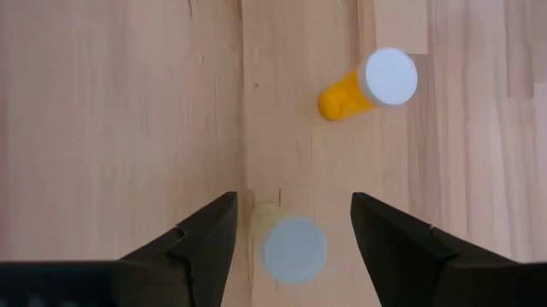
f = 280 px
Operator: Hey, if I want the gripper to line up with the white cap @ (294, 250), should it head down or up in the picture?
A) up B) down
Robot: B
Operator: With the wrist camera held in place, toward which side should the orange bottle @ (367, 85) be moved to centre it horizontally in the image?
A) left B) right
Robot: A
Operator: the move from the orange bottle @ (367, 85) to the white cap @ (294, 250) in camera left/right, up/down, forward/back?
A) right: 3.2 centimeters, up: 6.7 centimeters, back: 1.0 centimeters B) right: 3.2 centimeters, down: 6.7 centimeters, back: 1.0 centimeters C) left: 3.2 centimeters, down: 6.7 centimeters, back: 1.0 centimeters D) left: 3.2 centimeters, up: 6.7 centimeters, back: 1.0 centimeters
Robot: C
